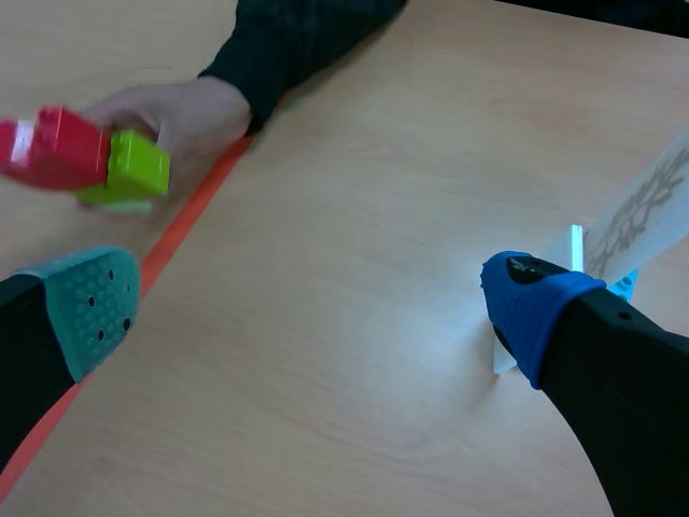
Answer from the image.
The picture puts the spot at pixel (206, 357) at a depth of 12.5 in.
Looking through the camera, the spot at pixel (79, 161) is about 9.6 in away.
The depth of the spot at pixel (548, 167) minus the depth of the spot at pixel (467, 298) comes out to 2.6 in.
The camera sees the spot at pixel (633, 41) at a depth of 19.5 in.
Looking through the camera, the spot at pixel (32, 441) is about 11.3 in away.
